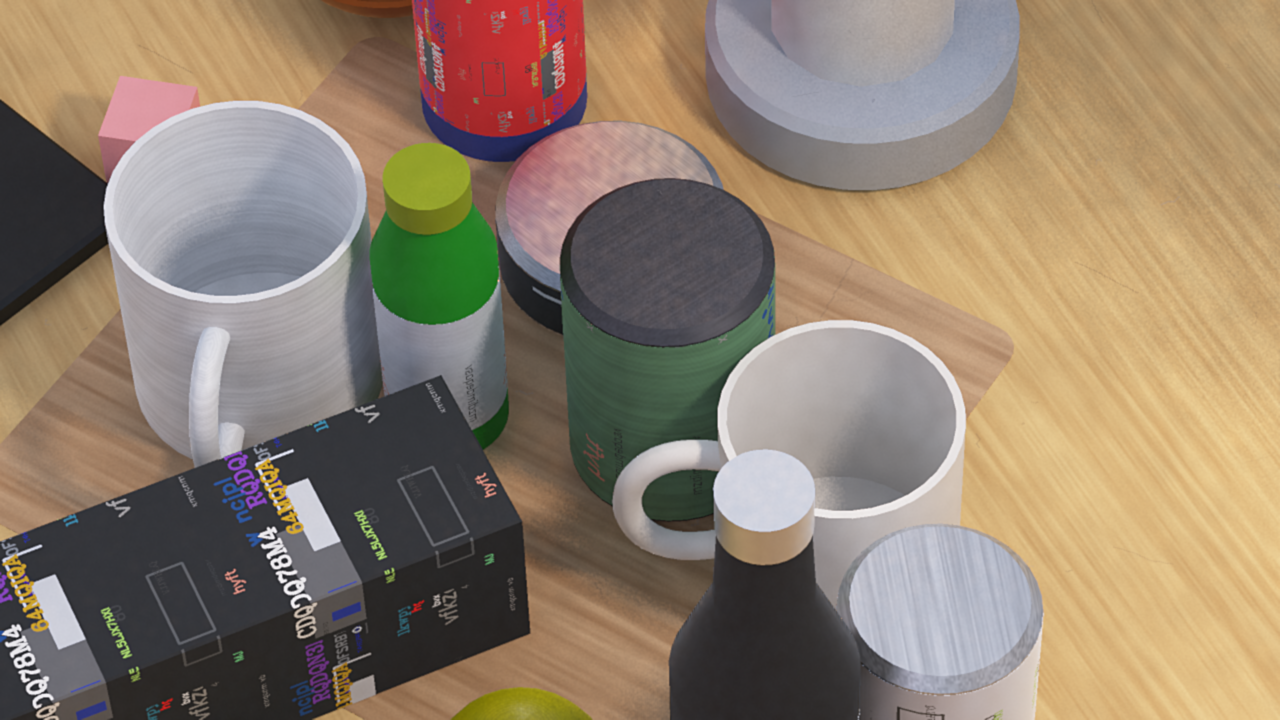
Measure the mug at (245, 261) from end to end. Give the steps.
True size ≈ 12.0 cm
Edges: (217, 103), (277, 436)
Apparent size = sqrt((277 - 217)^2 + (436 - 103)^2) = 338 px
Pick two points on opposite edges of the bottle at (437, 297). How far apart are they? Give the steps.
True size ≈ 4.4 cm
Edges: (374, 303), (500, 292)
Apparent size = sqrt((500 - 374)^2 + (303 - 292)^2) = 126 px
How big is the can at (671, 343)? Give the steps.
True size ≈ 9.1 cm
Edges: (662, 178), (677, 440)
Apparent size = sqrt((677 - 662)^2 + (440 - 178)^2) = 262 px
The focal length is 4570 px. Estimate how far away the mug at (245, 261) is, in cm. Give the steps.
Distance = focal length * true size / apparent size = 4570 * 12.0 / 338 = 162.2 cm
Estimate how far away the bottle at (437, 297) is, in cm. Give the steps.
Distance = focal length * true size / apparent size = 4570 * 4.4 / 126 = 159.6 cm
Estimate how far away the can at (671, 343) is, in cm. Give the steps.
Distance = focal length * true size / apparent size = 4570 * 9.1 / 262 = 158.7 cm
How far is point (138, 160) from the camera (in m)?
1.62
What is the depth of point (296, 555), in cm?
154.0
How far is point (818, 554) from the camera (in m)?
1.53
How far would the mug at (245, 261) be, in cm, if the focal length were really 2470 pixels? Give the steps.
Distance = focal length * true size / apparent size = 2470 * 12.0 / 338 = 87.7 cm
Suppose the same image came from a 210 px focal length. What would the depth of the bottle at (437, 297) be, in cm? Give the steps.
Distance = focal length * true size / apparent size = 210 * 4.4 / 126 = 7.3 cm
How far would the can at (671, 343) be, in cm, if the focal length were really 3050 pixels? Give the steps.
Distance = focal length * true size / apparent size = 3050 * 9.1 / 262 = 105.9 cm
